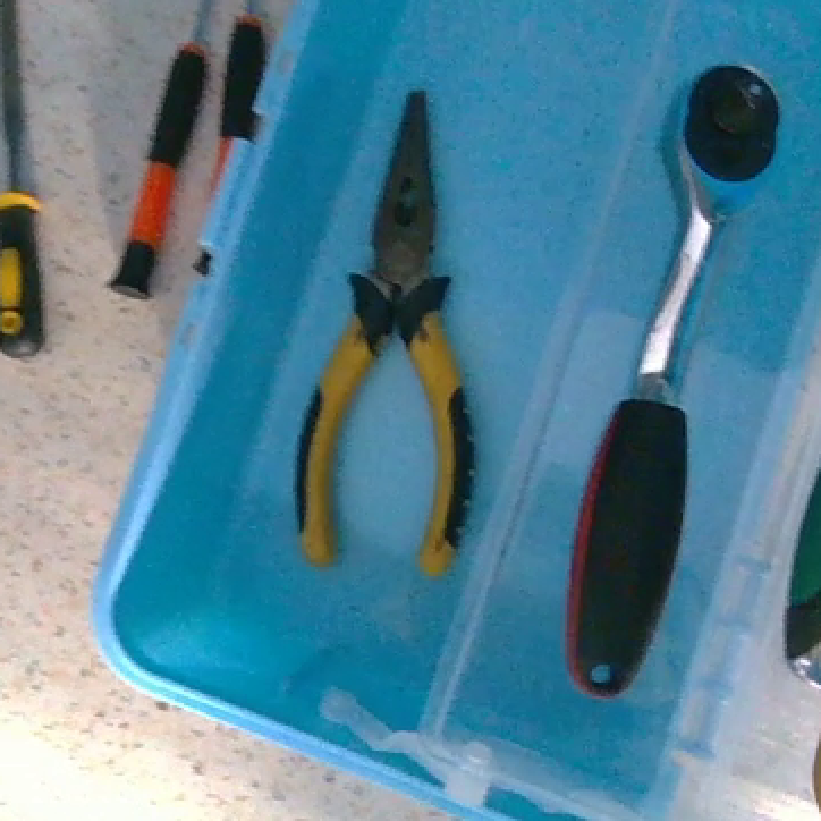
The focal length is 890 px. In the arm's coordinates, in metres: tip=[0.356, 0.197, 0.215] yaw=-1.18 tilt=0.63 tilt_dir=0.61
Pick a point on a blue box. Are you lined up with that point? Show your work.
Blue box: pixel (538, 64)
Going straight down, the gripper lands at: (467, 611)
Offset right in the picture ≈ 0.029 m
Offset up in the picture ≈ 0.184 m
Picture right, in the arm's axes = (cos(yaw), sin(yaw)) = (cos(-1.18), sin(-1.18)) = (0.381, -0.925)
Picture up, in the arm's axes = (-sin(yaw), cos(yaw)) = (0.925, 0.381)
Move = offset right × picture right + offset up × picture up = 0.029 × (0.381, -0.925) + 0.184 × (0.925, 0.381) = (0.181, 0.043) m
Target = tip + move = (0.356, 0.197) + (0.181, 0.043) = (0.537, 0.240) m
Length of the move = √(0.181² + 0.043²) = 0.186 m
Lined up (within 0.02 m)? 0.186 ≥ 0.02, so no
